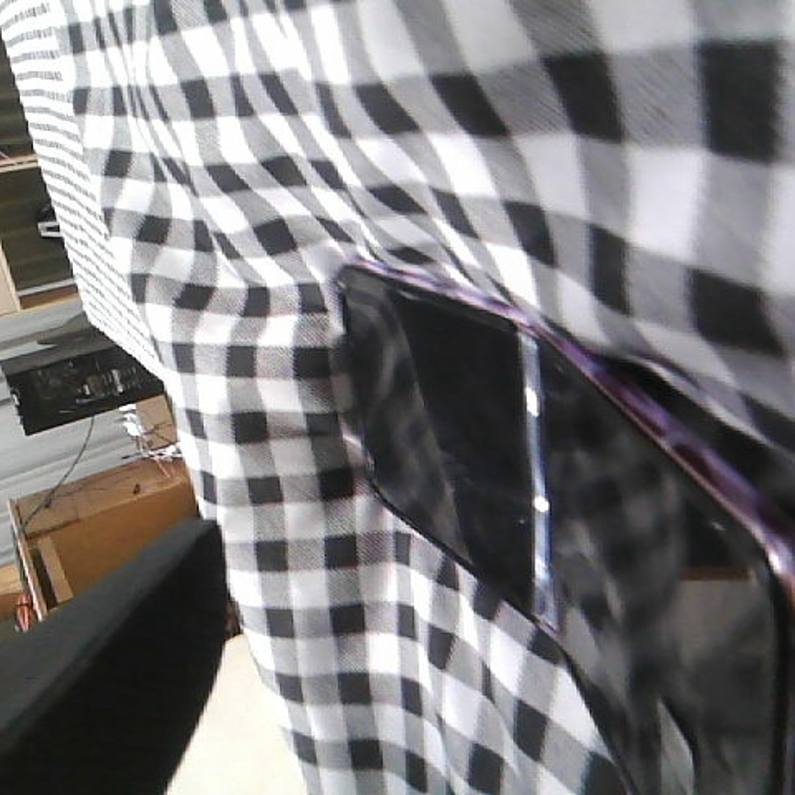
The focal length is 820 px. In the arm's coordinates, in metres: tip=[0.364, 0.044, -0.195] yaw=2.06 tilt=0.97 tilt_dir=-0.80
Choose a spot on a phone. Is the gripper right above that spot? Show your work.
Phone: at (683, 600)
Where the gripper would land: (629, 497)
Error right in the picture ≈ 0.017 m
Error up in the picture ≈ -0.004 m
Picture right, in the arm's axes = (cos(yaw), sin(yaw)) = (cos(2.06), sin(2.06)) = (-0.470, 0.883)
Picture up, in the arm's axes = (-sin(yaw), cos(yaw)) = (-0.883, -0.470)
Move = error right × picture right + error up × picture up = 0.017 × (-0.470, 0.883) + (-0.004) × (-0.883, -0.470) = (-0.004, 0.017) m
New position = tip + move = (0.364, 0.044) + (-0.004, 0.017) = (0.360, 0.061) m
Length of the move = √((-0.004)² + 0.017²) = 0.017 m
Lined up (within 0.02 m)? 0.017 < 0.02, so yes
